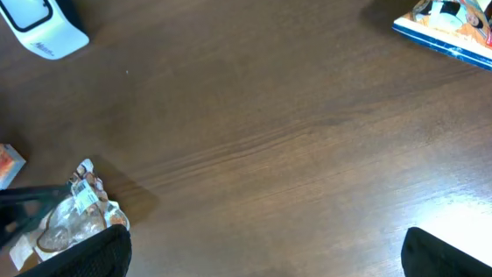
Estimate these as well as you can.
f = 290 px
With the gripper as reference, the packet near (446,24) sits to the right.
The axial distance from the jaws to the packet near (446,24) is 0.32 m.
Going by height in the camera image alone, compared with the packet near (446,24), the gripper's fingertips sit lower.
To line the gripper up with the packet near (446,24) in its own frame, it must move 0.05 m up.
